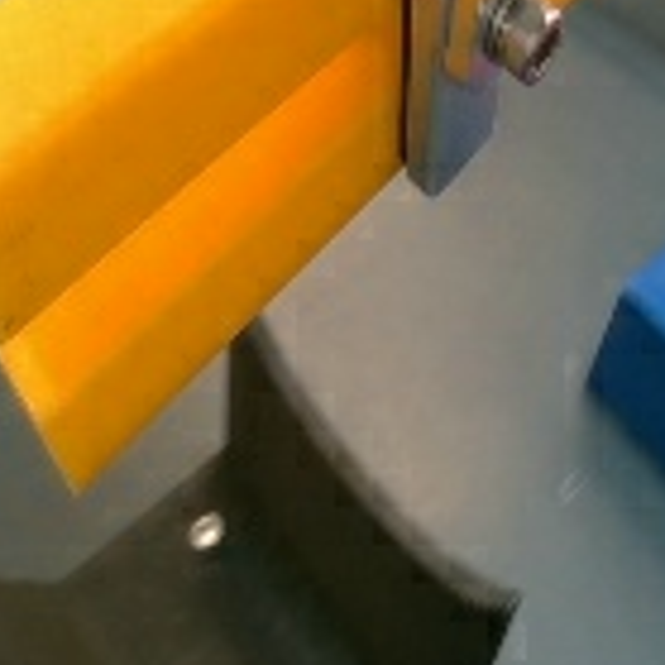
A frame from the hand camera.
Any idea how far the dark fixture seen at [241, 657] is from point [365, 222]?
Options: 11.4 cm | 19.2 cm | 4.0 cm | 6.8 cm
19.2 cm
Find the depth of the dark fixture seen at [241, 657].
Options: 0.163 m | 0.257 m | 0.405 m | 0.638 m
0.257 m
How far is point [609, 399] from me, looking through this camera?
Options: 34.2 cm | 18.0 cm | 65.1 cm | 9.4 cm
34.2 cm
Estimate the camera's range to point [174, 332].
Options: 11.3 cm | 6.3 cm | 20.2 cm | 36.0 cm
11.3 cm
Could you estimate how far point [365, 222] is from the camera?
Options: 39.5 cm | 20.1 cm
39.5 cm
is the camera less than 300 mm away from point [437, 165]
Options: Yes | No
Yes
